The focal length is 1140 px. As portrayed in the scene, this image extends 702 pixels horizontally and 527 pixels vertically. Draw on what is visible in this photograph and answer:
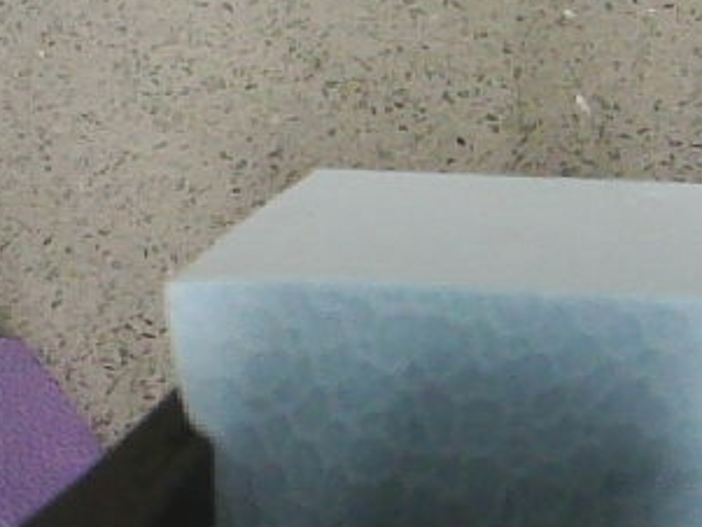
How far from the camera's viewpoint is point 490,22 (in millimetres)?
290

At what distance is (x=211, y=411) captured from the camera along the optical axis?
10.2 centimetres

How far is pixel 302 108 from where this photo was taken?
0.995ft

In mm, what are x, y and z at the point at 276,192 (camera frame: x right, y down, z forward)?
(-19, -19, 301)

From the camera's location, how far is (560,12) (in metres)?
0.283

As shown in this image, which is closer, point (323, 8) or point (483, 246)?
point (483, 246)

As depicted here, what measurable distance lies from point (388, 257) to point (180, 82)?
0.224 metres

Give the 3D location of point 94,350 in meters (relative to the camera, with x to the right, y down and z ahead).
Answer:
(-0.066, 0.022, 0.310)

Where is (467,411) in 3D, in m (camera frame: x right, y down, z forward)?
(0.010, 0.013, 0.098)

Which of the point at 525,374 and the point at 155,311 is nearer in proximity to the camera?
the point at 525,374

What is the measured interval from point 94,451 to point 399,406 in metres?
0.213

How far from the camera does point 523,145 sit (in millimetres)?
280

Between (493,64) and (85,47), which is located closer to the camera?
(493,64)

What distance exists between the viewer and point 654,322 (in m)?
0.094

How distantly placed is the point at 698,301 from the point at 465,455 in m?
0.024

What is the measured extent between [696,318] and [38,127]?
0.872 feet

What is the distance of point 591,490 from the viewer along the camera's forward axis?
0.099 m

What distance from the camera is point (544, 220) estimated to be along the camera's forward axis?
120mm

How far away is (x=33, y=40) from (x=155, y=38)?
0.038 meters

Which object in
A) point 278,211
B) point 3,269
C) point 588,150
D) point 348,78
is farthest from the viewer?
point 3,269

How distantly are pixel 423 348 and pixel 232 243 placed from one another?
23 mm

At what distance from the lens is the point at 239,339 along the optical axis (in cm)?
10.0

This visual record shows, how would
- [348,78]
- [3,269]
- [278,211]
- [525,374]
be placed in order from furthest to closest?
1. [3,269]
2. [348,78]
3. [278,211]
4. [525,374]
